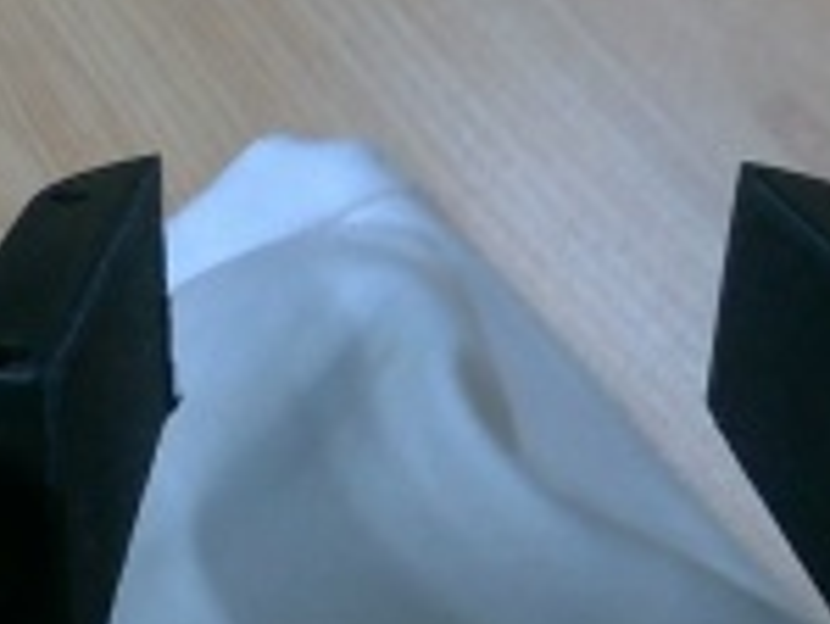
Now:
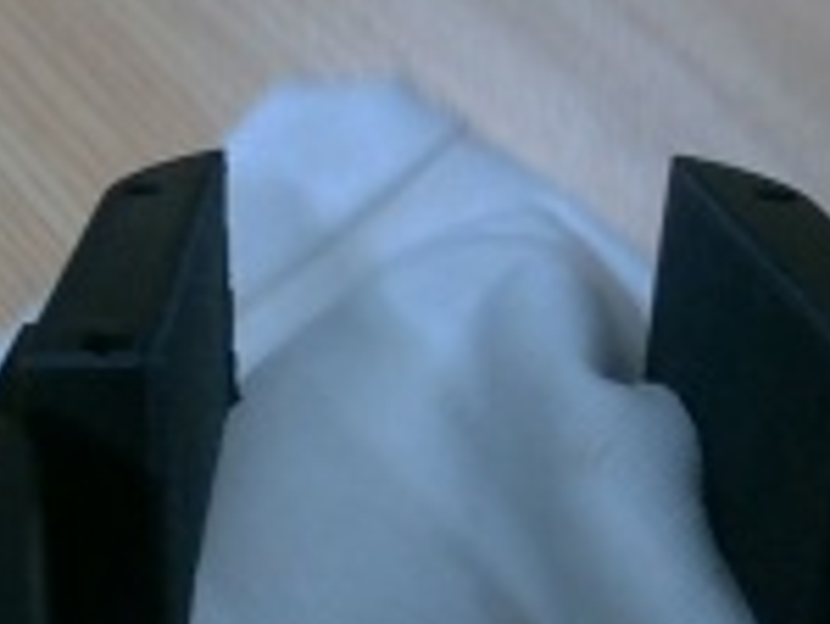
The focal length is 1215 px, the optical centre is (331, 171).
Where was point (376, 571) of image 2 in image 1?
out of view
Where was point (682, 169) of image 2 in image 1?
on the gripper
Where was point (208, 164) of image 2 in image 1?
on the gripper
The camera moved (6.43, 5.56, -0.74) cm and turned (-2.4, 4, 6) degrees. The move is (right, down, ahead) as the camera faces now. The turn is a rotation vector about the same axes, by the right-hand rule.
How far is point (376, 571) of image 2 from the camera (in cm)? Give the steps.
Match in image 1: out of view, so can't triangulate
Depth ≈ 9.7 cm
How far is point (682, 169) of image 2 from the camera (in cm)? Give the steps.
Match in image 1: it moves with the camera, so can't triangulate
Depth ≈ 9.9 cm
